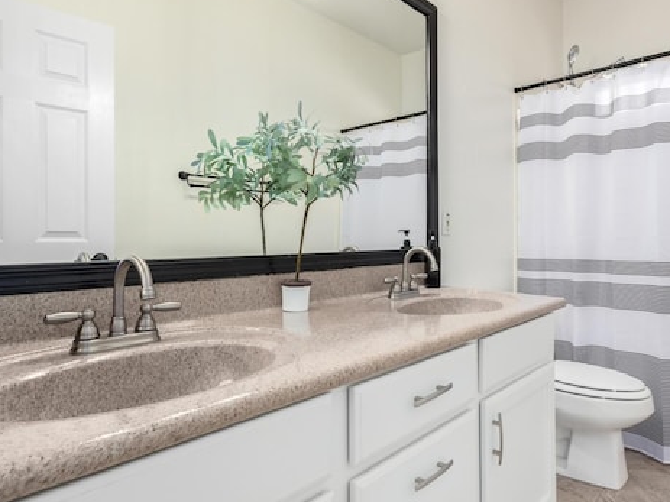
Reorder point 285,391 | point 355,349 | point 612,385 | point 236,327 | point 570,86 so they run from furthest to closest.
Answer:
point 570,86 > point 612,385 > point 236,327 > point 355,349 > point 285,391

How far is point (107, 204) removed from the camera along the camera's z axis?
105cm

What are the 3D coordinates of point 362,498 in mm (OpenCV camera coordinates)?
(52, 435, 775)

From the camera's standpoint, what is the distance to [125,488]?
51 centimetres

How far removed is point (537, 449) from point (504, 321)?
0.52 meters

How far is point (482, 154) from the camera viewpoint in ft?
6.78

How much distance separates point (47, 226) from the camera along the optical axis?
38.3 inches

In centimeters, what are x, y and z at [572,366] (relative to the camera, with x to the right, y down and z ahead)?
(109, 53, 189)

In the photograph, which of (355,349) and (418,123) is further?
(418,123)

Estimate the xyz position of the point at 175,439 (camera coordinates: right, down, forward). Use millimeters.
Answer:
(-182, 220, 540)

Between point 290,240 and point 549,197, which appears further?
point 549,197

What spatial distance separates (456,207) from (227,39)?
1154 mm

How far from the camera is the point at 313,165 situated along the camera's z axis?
1439 millimetres

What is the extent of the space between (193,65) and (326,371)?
885 mm

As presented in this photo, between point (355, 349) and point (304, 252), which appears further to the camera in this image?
point (304, 252)

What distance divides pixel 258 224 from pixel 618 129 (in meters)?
1.76

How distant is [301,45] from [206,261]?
0.76 m

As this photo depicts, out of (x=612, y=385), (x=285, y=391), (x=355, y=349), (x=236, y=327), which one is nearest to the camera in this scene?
(x=285, y=391)

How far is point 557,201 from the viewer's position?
2133 millimetres

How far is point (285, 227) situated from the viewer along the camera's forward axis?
1361 mm

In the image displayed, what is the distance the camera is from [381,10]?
1.63 meters

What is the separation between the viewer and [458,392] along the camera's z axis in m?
1.00

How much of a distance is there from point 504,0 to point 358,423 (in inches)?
91.7
